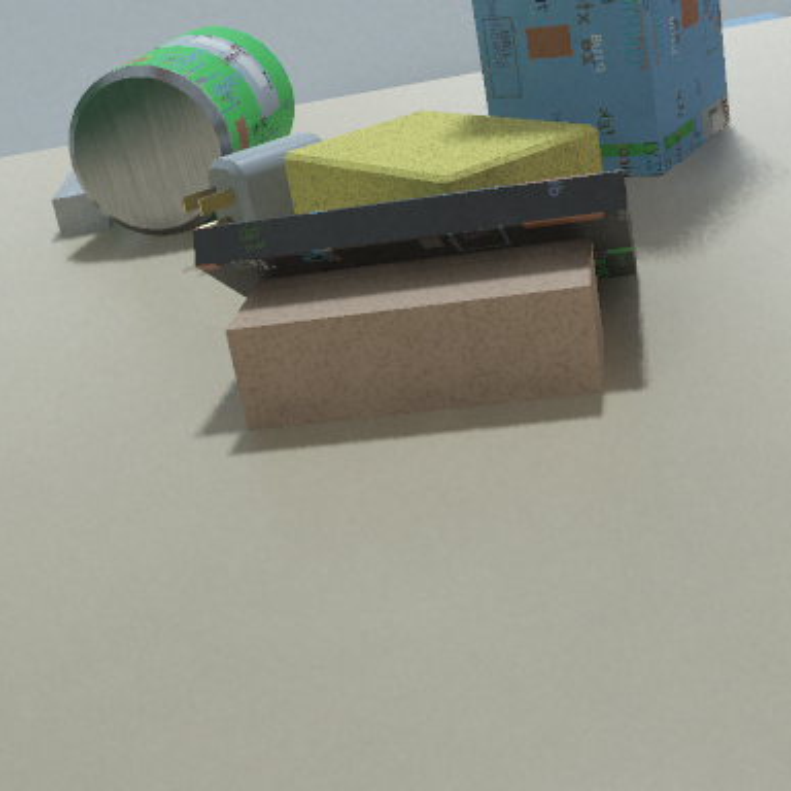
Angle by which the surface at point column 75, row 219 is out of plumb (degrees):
0
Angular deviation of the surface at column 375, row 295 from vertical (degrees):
90
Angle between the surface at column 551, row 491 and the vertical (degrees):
90
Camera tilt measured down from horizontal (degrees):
21
